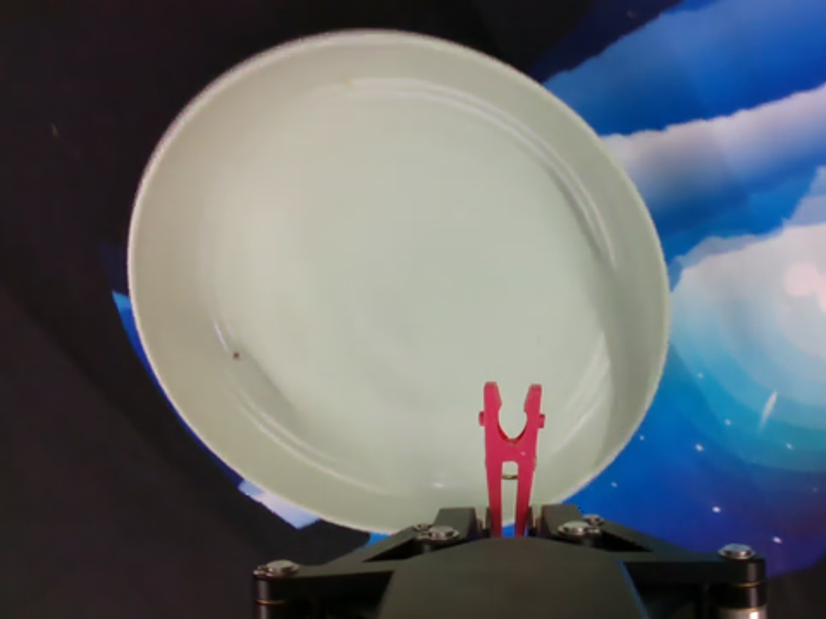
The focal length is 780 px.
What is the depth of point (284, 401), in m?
0.333
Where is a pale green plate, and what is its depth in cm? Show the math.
Position in the image: (302, 205)
Edges: (137, 322), (654, 230)
Apparent span = √((654 − 137)² + (322 − 230)²) = 525 px
Physical span ≈ 19.6 cm
Depth = focal length × physical span / apparent span = 780 × 19.6 / 525 = 29.1 cm
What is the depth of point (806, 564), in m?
0.362
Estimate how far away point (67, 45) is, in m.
0.282
